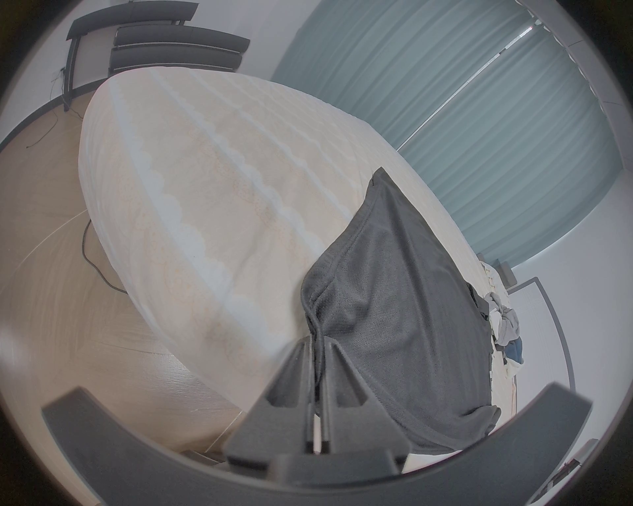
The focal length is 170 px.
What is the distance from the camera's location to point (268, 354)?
0.277ft

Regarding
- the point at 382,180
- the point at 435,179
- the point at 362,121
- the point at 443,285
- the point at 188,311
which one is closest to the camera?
the point at 188,311

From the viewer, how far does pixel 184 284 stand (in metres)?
0.079

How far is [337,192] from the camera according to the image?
20.1cm

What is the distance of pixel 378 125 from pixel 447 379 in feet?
5.763

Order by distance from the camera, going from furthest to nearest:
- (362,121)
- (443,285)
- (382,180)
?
1. (362,121)
2. (382,180)
3. (443,285)

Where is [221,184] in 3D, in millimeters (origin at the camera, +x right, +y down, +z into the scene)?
(-72, -53, 115)

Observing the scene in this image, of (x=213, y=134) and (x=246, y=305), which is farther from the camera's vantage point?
(x=213, y=134)

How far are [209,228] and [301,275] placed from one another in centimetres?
6.9

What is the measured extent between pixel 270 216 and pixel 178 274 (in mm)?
76

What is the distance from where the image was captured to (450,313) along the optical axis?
0.218m

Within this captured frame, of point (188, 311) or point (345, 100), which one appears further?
point (345, 100)

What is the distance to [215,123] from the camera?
14.4cm

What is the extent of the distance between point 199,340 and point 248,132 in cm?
21.1

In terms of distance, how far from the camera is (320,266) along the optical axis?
0.129 meters

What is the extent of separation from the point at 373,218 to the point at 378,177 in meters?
0.150

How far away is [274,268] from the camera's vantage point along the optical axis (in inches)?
4.29

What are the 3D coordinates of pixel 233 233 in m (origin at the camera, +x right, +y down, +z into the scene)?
(-0.053, -0.013, 0.104)

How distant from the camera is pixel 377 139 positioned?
76.0 cm

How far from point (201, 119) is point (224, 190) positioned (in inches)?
4.65

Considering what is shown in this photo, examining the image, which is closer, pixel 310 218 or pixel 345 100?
pixel 310 218

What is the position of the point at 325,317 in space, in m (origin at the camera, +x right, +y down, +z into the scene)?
(0.006, 0.042, 0.105)

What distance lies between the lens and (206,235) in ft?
0.307
